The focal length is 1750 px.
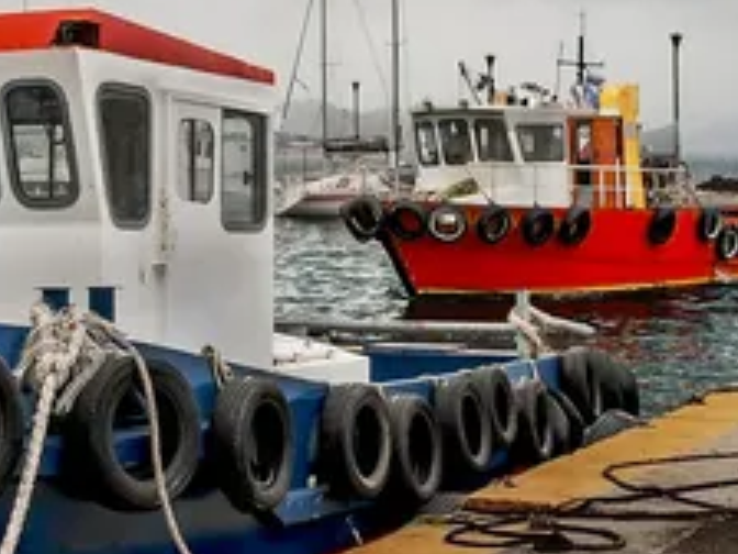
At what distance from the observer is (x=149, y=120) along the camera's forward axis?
8744 millimetres

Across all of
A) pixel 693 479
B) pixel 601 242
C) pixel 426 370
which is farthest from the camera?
pixel 601 242

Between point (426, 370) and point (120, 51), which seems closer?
point (120, 51)

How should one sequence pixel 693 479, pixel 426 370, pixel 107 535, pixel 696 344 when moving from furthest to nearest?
pixel 696 344 > pixel 426 370 > pixel 693 479 > pixel 107 535

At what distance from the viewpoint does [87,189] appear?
8.38 meters

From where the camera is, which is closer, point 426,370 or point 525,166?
point 426,370

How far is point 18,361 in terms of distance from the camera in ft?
23.8

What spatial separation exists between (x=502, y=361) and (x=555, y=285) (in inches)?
806

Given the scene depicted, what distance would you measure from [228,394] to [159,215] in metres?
1.18

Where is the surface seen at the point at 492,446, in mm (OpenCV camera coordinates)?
(752, 1036, 10921)

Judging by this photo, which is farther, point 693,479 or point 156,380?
point 693,479

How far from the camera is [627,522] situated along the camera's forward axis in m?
8.48

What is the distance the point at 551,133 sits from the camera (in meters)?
34.4

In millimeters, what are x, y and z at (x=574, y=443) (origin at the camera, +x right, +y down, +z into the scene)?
(1446, 1168, 12605)

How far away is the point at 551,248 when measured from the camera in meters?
33.4

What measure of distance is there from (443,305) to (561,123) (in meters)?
4.23

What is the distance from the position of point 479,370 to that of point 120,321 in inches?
121

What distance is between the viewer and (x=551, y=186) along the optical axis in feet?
112

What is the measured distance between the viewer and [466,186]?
34083mm

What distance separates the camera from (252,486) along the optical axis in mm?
8053

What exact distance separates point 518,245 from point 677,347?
5396 millimetres

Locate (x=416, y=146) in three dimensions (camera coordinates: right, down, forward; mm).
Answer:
(949, -2602, 35070)

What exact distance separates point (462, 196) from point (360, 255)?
78.1 ft
